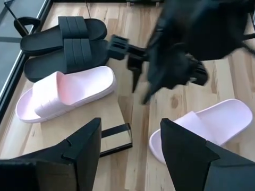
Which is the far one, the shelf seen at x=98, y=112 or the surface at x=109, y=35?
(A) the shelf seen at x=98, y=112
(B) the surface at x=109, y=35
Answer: (B)
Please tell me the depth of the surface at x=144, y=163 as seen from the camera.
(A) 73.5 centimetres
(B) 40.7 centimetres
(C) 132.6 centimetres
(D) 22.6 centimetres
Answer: (B)
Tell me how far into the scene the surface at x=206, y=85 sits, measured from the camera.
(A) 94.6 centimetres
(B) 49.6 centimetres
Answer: (B)
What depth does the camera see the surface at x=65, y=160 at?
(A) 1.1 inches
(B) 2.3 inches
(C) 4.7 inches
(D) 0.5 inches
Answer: (B)
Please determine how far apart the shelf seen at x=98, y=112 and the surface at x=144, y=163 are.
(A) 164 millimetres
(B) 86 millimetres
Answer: (A)
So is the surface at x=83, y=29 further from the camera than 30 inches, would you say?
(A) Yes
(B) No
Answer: (B)
